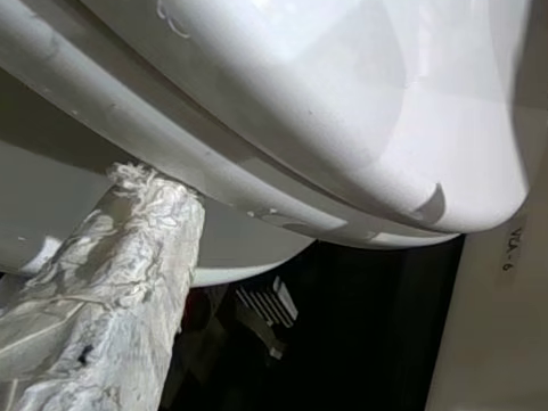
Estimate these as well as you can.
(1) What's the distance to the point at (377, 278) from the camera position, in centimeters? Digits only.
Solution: 40.5
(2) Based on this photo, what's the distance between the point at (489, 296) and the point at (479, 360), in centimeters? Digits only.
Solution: 3.2
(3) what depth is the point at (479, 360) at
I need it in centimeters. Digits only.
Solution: 29.9
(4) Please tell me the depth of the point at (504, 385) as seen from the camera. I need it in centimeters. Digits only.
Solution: 28.2
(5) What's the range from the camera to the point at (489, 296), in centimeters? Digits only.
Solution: 31.7
